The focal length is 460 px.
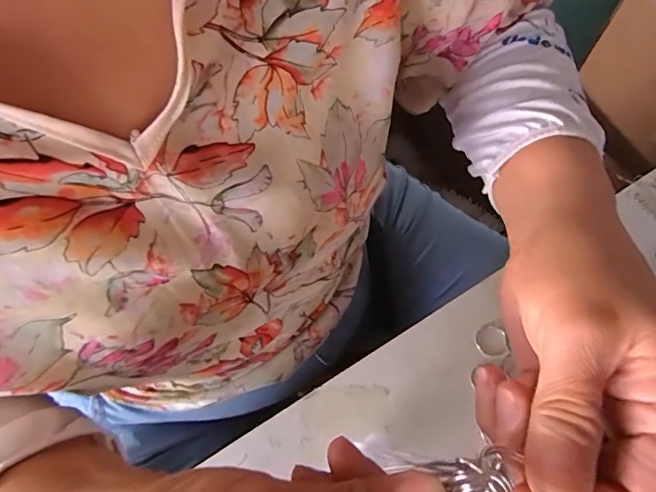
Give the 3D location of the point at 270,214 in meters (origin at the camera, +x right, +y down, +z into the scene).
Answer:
(-0.027, -0.016, 0.225)

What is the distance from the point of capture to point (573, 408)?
141mm

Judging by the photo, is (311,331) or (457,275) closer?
(311,331)

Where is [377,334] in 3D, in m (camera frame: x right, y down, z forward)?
(0.054, 0.094, 0.488)

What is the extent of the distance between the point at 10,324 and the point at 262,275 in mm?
109

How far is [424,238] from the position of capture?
0.472m

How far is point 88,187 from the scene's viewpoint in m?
0.178

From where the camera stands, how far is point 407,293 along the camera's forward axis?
17.84 inches

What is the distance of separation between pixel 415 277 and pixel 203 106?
310 mm

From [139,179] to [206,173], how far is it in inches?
1.03

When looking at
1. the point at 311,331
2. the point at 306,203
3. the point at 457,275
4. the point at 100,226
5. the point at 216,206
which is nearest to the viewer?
the point at 100,226

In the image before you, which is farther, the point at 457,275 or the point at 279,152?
the point at 457,275

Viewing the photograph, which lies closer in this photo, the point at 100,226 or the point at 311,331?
the point at 100,226

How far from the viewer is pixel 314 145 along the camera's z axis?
223mm

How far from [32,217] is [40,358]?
0.074m

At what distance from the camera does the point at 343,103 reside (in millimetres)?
230

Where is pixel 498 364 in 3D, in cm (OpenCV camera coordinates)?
(13.2, 9.1, 34.8)

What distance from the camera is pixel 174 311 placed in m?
0.224

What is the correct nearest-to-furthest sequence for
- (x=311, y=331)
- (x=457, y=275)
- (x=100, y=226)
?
(x=100, y=226)
(x=311, y=331)
(x=457, y=275)

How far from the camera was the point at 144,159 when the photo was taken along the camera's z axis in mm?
180

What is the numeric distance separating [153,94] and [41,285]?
0.087 m

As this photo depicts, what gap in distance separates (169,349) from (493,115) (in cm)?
21.6

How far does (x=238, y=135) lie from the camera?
0.668ft
